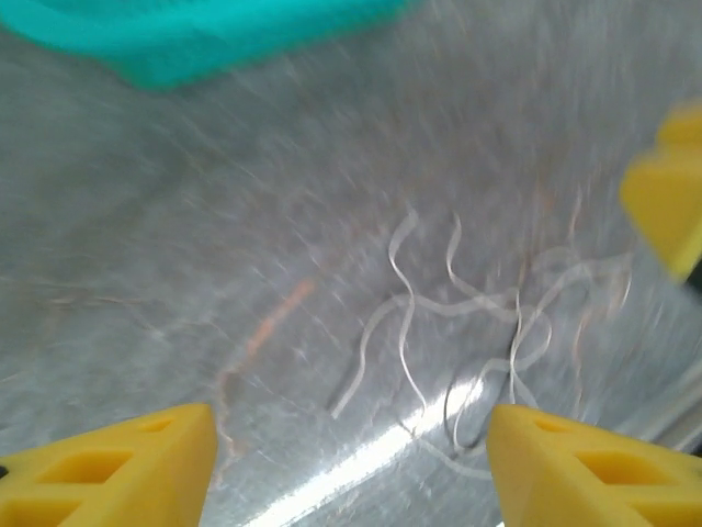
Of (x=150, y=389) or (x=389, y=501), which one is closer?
(x=150, y=389)

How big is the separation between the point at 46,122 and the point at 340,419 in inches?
9.16

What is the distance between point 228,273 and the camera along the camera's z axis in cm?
24.7

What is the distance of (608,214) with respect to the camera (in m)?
0.33

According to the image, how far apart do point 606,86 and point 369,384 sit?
30.5 cm

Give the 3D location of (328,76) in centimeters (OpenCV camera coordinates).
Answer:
(-1.1, -12.3, 28.0)

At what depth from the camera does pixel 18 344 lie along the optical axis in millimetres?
215

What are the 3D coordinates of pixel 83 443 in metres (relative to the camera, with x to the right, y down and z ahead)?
(-0.045, 0.030, 0.073)

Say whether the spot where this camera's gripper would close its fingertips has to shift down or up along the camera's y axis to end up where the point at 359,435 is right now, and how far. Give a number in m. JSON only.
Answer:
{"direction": "down", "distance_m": 0.067}

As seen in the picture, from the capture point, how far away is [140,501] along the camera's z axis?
63 millimetres

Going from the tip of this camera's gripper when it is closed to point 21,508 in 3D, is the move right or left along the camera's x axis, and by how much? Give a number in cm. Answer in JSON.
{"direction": "left", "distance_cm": 4.6}

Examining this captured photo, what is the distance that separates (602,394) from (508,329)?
0.294 feet

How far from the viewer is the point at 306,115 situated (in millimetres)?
273

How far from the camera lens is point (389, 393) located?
0.26m

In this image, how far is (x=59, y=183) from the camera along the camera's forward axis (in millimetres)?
229

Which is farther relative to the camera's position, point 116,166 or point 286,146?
point 286,146

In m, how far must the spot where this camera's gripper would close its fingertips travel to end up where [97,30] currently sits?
0.15

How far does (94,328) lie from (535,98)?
335mm

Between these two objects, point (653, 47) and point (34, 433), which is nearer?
point (34, 433)

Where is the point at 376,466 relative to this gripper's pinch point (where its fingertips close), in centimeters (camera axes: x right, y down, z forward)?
(1.7, 8.5, 16.3)

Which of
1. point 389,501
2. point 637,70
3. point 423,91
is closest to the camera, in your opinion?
point 389,501

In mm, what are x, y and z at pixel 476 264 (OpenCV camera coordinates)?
(89, 0, 293)

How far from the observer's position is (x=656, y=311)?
33.0cm

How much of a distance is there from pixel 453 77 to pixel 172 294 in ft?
0.79

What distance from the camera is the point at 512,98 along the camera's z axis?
31.9 cm

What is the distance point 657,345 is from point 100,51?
1.288 ft

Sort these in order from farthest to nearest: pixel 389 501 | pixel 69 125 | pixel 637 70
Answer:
pixel 637 70, pixel 389 501, pixel 69 125
